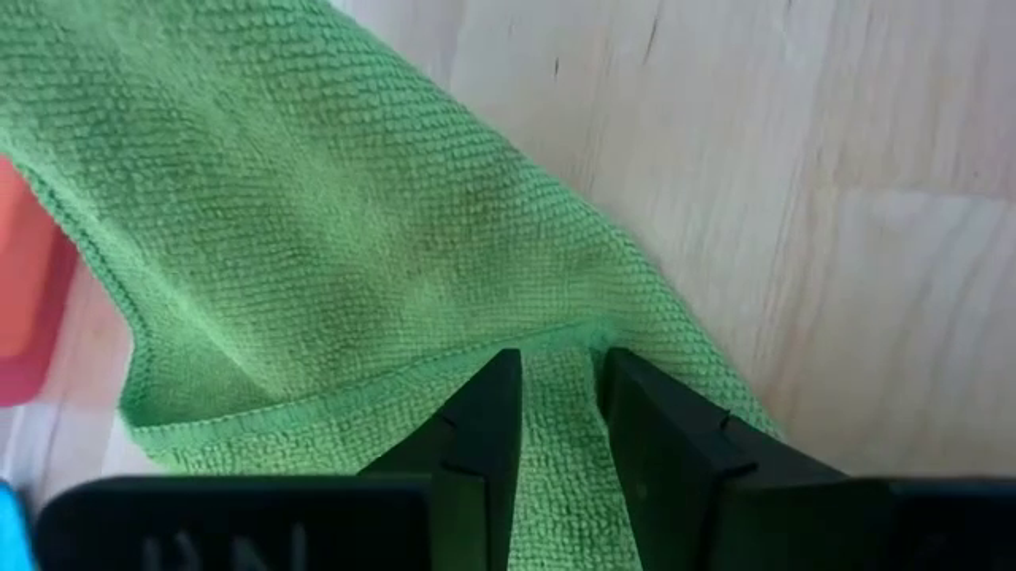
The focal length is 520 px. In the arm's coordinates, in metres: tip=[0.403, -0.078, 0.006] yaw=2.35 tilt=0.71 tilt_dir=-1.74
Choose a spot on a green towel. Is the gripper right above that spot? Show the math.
Green towel: pixel (326, 237)
Spot straight below the gripper: (567, 381)
Gap right in the image ≈ -0.046 m
Gap up in the image ≈ 0.032 m
Image right, in the arm's axes = (cos(yaw), sin(yaw)) = (cos(2.35), sin(2.35)) = (-0.703, 0.711)
Image up, in the arm's axes = (-sin(yaw), cos(yaw)) = (-0.711, -0.703)
Move = gap right * image right + gap up * image up = -0.046 * (-0.703, 0.711) + 0.032 * (-0.711, -0.703) = (0.010, -0.055) m
Goal = tip + move = (0.403, -0.078) + (0.010, -0.055) = (0.413, -0.133) m
Length of the move = sqrt(0.010^2 + (-0.055)^2) = 0.056 m
Lined up (within 0.02 m)? 0.056 >= 0.02, so no
